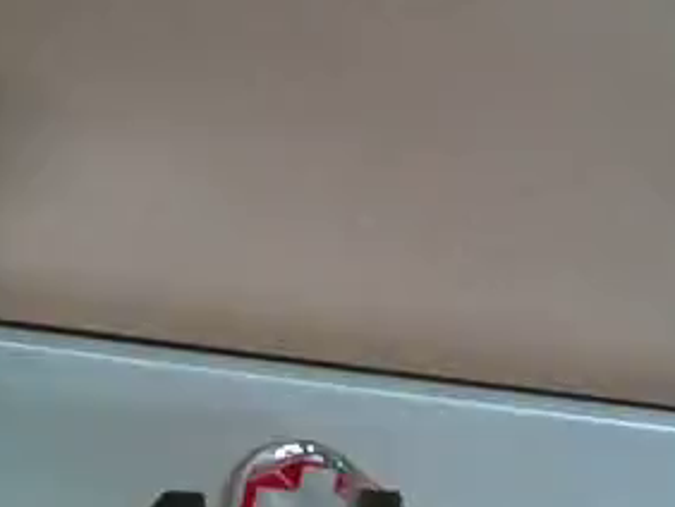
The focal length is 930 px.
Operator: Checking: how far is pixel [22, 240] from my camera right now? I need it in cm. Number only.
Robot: 22.7
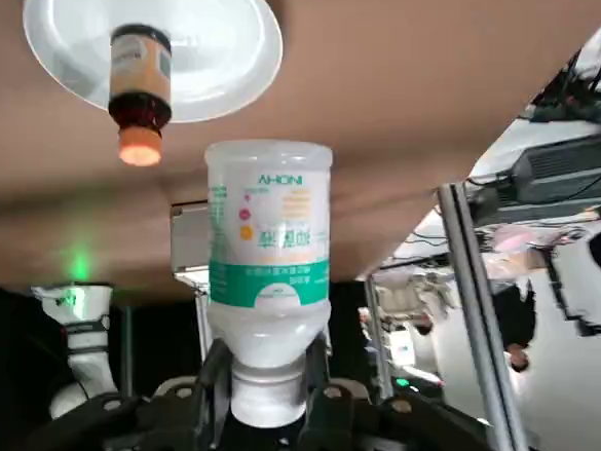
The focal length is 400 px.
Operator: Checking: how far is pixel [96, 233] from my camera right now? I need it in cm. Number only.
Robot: 75.7
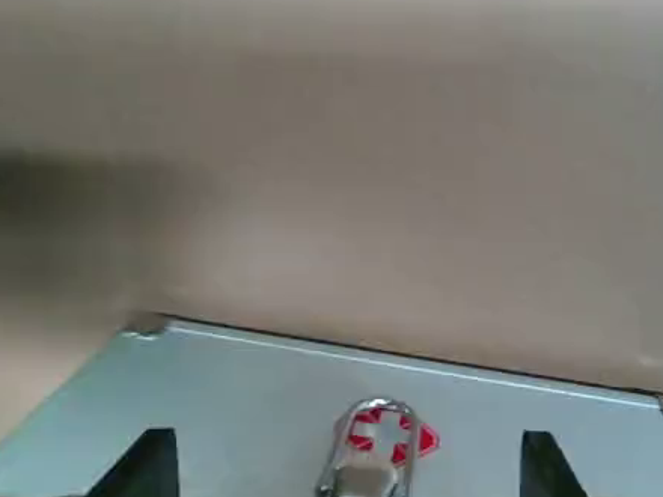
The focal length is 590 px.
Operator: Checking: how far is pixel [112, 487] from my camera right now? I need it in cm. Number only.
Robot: 11.5
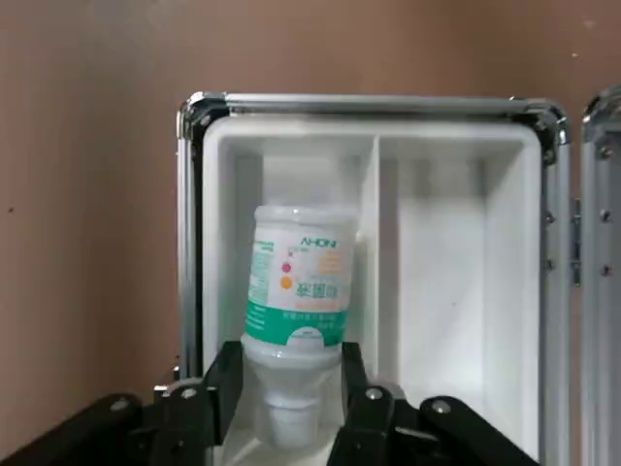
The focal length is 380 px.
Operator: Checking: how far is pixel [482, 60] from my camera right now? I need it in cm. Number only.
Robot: 27.3
